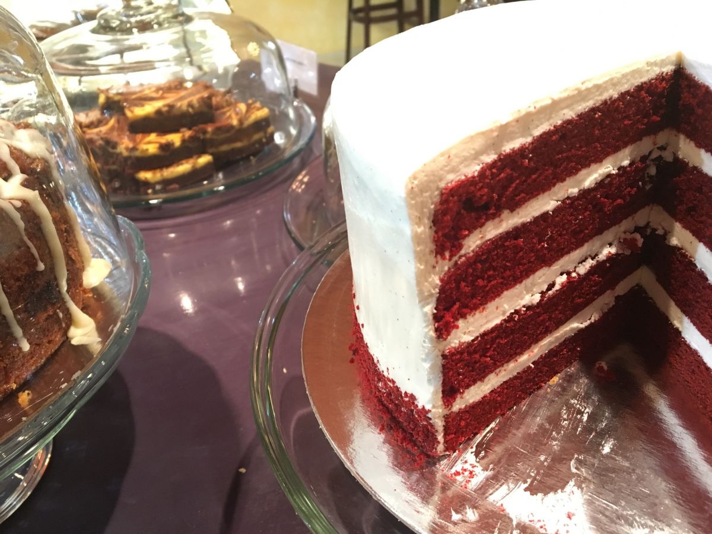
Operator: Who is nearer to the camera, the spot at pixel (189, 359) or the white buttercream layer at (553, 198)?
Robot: The nearer one is the white buttercream layer at (553, 198).
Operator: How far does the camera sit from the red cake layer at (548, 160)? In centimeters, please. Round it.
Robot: Roughly 30 cm.
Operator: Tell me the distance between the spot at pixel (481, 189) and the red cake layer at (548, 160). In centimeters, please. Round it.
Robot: Estimated: 3 cm.
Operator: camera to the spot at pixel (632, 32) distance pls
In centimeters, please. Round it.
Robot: Estimated at 32 cm.
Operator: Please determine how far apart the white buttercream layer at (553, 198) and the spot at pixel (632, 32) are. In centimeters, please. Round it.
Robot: About 7 cm, straight-line.
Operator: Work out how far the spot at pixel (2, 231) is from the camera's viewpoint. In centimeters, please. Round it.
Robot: That's 31 cm.
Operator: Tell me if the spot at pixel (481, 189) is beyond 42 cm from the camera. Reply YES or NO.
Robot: NO
